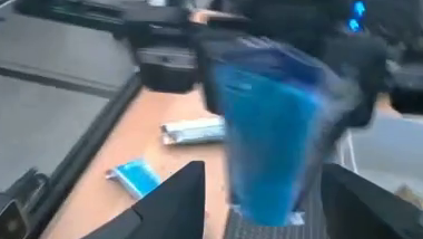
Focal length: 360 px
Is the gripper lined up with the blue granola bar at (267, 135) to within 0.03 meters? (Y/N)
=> Y.
